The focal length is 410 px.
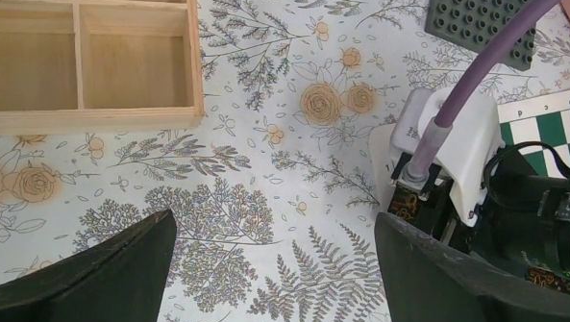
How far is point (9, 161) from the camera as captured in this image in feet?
0.971

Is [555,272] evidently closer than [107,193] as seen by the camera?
Yes

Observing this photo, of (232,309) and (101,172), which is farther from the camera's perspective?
(232,309)

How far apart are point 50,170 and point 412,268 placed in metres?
0.287

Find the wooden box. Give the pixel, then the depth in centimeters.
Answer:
[68, 118], 26.5 centimeters

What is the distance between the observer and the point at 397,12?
0.409 m

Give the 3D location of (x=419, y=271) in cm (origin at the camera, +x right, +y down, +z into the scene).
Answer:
(3.4, 2.8, 10.3)

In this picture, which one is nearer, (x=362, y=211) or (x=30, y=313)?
(x=30, y=313)

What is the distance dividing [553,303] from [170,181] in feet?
0.968

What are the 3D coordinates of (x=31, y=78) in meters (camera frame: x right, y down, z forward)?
(-0.189, -0.061, 0.302)

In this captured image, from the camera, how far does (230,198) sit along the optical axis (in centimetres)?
34.3

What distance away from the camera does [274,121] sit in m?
0.361

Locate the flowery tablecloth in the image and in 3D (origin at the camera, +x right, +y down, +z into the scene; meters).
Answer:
(252,79), at (-0.028, -0.070, 0.358)

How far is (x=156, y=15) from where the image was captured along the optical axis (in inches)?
11.77

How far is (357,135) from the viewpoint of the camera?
38.4 centimetres

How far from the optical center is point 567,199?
23.2 cm

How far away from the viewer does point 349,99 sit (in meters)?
0.385

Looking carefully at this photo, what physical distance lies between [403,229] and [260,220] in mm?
236

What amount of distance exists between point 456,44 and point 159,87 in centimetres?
29.8
